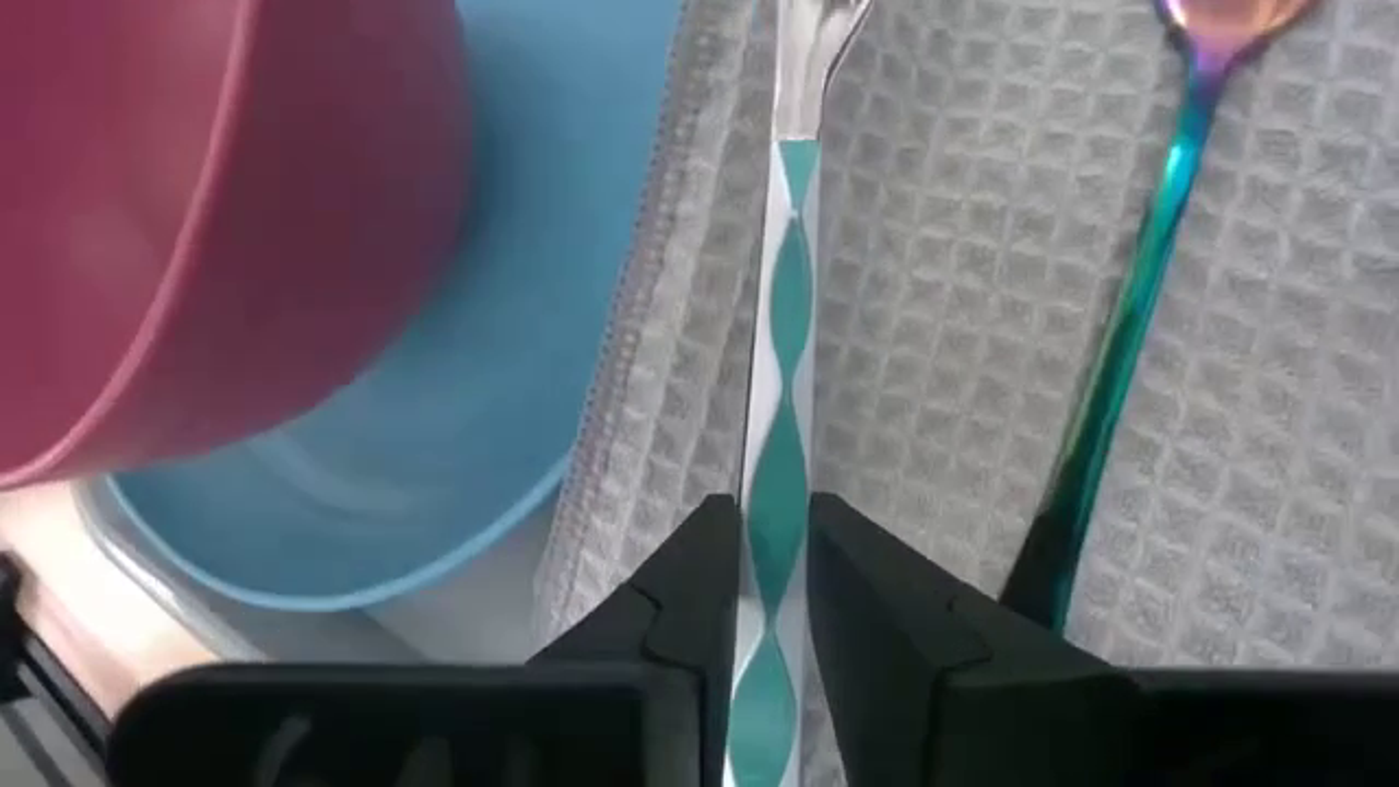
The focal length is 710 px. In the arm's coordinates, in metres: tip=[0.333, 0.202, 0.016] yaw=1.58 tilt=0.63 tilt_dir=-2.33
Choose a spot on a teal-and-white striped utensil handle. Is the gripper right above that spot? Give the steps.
Teal-and-white striped utensil handle: pixel (779, 329)
Where the gripper would land: (770, 518)
Offset right in the image ≈ 0.004 m
Offset up in the image ≈ 0.028 m
Image right, in the arm's axes = (cos(yaw), sin(yaw)) = (cos(1.58), sin(1.58)) = (-0.009, 1.000)
Image up, in the arm's axes = (-sin(yaw), cos(yaw)) = (-1.000, -0.009)
Move = offset right × image right + offset up × image up = 0.004 × (-0.009, 1.000) + 0.028 × (-1.000, -0.009) = (-0.028, 0.004) m
Goal = tip + move = (0.333, 0.202) + (-0.028, 0.004) = (0.305, 0.206) m
Length of the move = √((-0.028)² + 0.004²) = 0.028 m
Lined up (within 0.02 m)? 0.028 ≥ 0.02, so no
